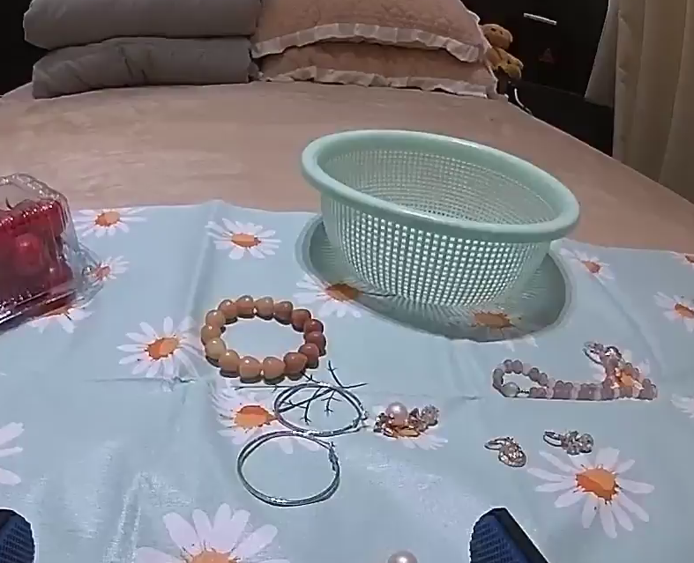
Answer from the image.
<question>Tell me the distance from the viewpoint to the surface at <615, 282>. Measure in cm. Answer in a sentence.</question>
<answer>In camera coordinates, the surface at <615, 282> has a depth of 43.7 cm.</answer>
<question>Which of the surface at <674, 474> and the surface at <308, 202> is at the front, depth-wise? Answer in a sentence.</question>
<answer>Measured from the camera, the closer of the surface at <674, 474> and the surface at <308, 202> is the surface at <674, 474>.</answer>
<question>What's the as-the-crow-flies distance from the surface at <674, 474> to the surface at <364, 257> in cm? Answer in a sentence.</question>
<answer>The surface at <364, 257> lies at a distance from the surface at <674, 474> of about 23.8 cm.</answer>
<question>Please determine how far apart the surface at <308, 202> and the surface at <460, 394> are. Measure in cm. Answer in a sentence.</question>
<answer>Between the surface at <308, 202> and the surface at <460, 394>, the distance is 27.3 cm.</answer>
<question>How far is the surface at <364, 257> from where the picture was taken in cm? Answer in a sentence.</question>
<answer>Measured from the camera, the surface at <364, 257> is 36.6 cm away.</answer>
